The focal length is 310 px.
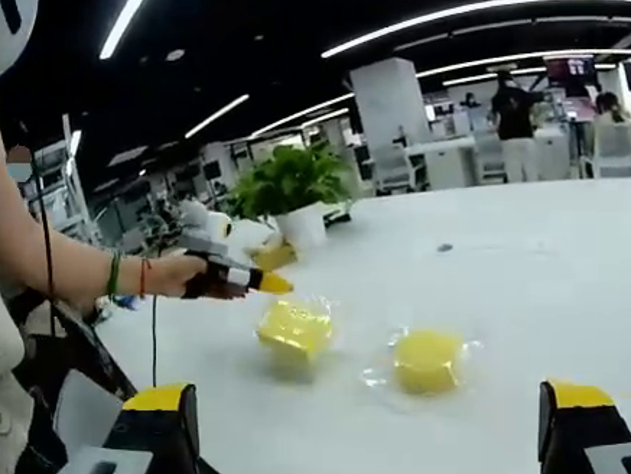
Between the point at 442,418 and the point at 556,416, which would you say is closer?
the point at 556,416

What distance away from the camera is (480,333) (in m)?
0.351

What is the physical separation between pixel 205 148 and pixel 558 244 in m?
5.968

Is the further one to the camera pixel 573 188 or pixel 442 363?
pixel 573 188

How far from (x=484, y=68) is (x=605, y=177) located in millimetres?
4457

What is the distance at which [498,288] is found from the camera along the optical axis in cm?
42.7

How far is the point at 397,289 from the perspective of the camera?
54.2cm

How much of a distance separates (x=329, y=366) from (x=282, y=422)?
11.0 centimetres

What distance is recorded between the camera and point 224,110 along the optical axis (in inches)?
201.76

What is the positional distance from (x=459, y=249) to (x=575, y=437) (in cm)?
61.6

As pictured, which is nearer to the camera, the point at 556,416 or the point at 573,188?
the point at 556,416

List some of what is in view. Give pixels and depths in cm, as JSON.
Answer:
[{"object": "table", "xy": [597, 273], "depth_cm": 33.8}, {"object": "wrapped round block", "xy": [426, 359], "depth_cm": 29.9}]

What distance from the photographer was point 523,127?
2222mm

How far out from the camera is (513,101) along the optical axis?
2.178 meters

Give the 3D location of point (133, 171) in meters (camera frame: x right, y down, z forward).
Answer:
(-3.597, -1.295, 5.112)

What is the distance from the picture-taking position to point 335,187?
950 mm

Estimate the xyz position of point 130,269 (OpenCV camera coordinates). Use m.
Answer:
(-0.273, 0.042, 0.386)

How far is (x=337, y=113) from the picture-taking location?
540.3 cm
